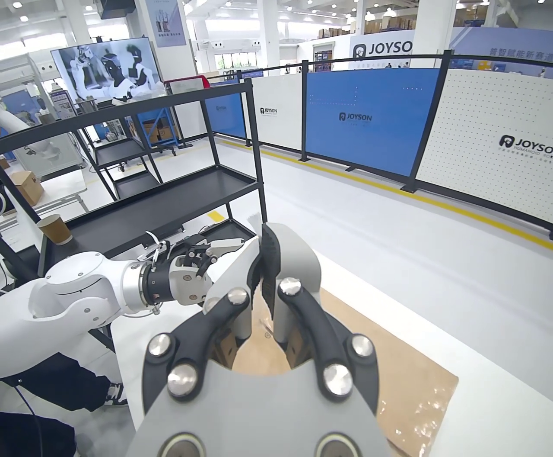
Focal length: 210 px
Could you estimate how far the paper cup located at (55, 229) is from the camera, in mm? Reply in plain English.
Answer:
From the viewpoint of this photo, the paper cup located at (55, 229) is 608mm away.
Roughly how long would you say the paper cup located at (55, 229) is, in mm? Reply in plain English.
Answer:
The real-world length of the paper cup located at (55, 229) comes to approximately 96mm.
